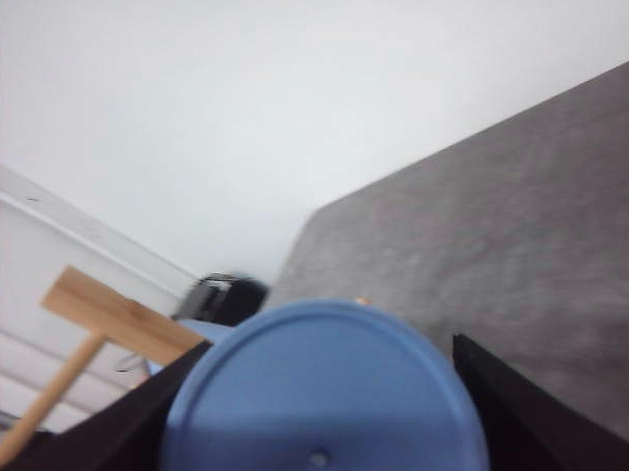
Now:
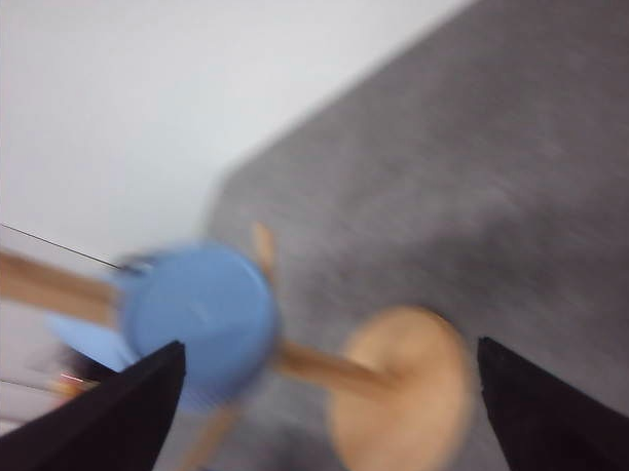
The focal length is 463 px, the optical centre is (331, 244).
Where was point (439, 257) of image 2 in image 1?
[538, 351]
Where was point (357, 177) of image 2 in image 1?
[449, 244]
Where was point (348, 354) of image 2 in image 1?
hidden
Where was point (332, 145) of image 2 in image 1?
[424, 206]
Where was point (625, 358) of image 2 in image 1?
out of view
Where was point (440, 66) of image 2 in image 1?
[552, 143]
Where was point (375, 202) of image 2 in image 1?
[468, 275]
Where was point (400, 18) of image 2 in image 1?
[512, 91]
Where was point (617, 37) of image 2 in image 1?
out of view
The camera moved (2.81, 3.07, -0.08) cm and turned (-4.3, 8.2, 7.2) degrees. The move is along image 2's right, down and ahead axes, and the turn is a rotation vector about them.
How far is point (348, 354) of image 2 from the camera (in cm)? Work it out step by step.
Match in image 1: hidden, so can't triangulate
Estimated depth ≈ 44.9 cm
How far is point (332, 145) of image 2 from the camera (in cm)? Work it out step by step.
Match in image 1: (424, 206)
Lens distortion: small
Without the rotation = (424, 206) rotated by (4.3, -8.2, -7.2) degrees = (350, 165)
Parallax in y = 165 − 145 = 20 px
Pixels from centre = 165 − 244 = -79 px
Depth = (focal length × move down − pixels from centre × move ahead) ÷ parallax = (463 × 3.07 − (-79) × (-0.08)) ÷ 20 = (1421.41 − 6.32) ÷ 20 = 1415.09 ÷ 20 = 70.8 cm
